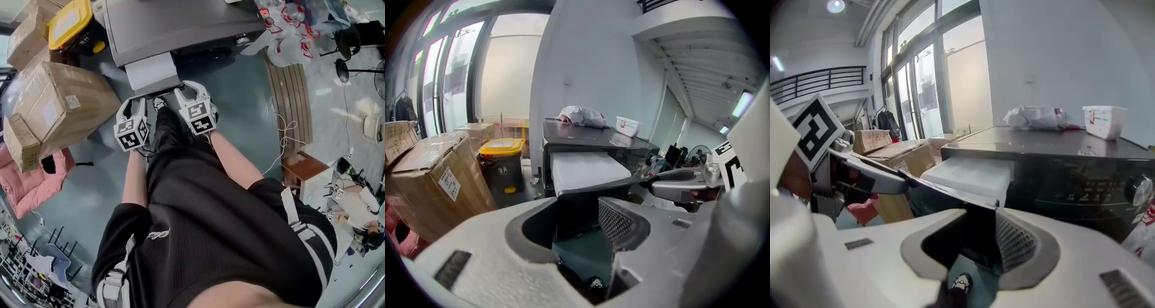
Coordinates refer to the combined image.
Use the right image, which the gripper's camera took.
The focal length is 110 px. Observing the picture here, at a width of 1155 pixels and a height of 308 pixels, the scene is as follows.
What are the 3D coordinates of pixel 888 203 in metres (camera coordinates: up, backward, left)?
(-0.304, -0.606, 0.472)

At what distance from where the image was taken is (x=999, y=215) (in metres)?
0.090

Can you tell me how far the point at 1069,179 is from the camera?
0.132 meters

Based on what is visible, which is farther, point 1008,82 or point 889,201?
point 1008,82

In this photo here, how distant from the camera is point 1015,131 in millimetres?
389

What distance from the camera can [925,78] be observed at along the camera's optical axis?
179.7 cm

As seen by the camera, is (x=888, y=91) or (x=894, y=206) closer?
(x=894, y=206)

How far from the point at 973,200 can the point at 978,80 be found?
61.32 inches

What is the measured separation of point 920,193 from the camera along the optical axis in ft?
0.487

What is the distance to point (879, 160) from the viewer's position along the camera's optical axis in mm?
481

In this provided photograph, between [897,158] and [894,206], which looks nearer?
[897,158]

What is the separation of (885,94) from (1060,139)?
13.688 feet

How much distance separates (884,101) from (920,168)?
141.96 inches

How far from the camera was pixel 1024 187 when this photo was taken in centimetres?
18.4

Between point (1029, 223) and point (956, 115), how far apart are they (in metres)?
1.725

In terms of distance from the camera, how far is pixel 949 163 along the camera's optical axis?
27.8cm

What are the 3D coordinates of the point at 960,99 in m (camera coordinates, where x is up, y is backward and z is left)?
(0.803, -1.527, 0.048)
